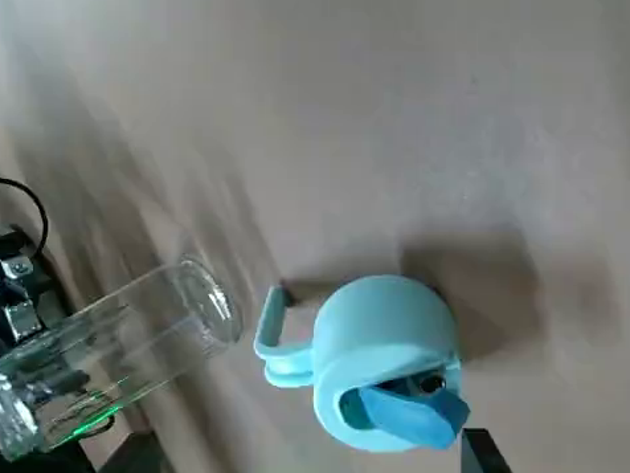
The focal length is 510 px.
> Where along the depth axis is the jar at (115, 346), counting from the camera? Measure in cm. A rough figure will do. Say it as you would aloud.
thirty-three centimetres
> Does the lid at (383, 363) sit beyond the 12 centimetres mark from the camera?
yes
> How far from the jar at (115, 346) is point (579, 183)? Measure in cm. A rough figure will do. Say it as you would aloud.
twenty-nine centimetres
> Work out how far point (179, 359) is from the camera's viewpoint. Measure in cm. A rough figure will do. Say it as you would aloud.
thirty-six centimetres
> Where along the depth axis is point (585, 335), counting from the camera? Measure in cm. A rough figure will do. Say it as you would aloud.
nineteen centimetres
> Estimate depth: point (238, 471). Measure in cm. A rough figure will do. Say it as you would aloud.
fifty-three centimetres
